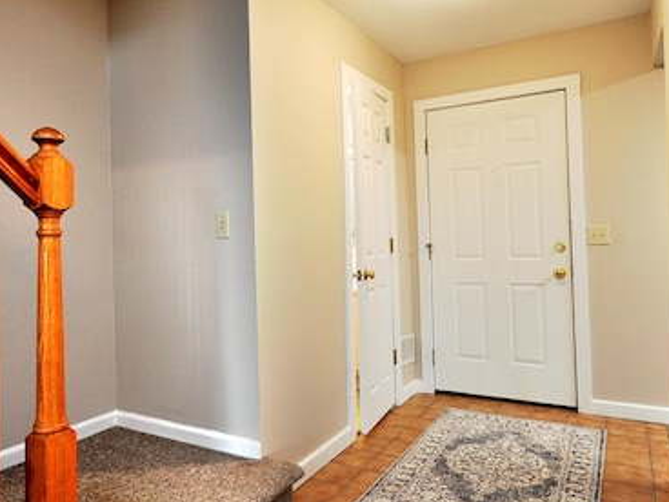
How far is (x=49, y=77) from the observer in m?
2.29

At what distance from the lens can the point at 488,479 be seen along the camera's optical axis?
2.38 meters

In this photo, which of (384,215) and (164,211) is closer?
(164,211)

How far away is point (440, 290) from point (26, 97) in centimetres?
272

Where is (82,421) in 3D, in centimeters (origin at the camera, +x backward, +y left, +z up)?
(-244, 121, -81)

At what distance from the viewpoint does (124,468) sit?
6.91 ft

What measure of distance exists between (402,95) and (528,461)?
244cm

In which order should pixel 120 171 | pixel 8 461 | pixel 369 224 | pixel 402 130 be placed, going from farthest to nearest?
pixel 402 130, pixel 369 224, pixel 120 171, pixel 8 461

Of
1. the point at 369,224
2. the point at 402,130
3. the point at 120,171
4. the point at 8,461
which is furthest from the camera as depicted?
the point at 402,130

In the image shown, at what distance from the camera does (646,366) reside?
3.06m

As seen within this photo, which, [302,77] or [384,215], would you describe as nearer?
[302,77]

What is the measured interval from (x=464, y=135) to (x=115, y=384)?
263 cm

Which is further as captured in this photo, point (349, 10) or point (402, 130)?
point (402, 130)

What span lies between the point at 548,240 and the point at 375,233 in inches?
43.3

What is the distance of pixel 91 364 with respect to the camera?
249cm

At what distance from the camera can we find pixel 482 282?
3481 millimetres

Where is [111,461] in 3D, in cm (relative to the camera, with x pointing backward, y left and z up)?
(-217, 95, -88)

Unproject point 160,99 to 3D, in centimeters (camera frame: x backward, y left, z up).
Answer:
(-239, 84, 73)

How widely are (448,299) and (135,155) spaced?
7.37 feet

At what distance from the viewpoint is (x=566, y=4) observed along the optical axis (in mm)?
2788

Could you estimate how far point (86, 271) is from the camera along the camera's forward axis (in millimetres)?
2455

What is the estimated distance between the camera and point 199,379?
2.33 metres

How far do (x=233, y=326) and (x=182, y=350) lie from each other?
337 mm
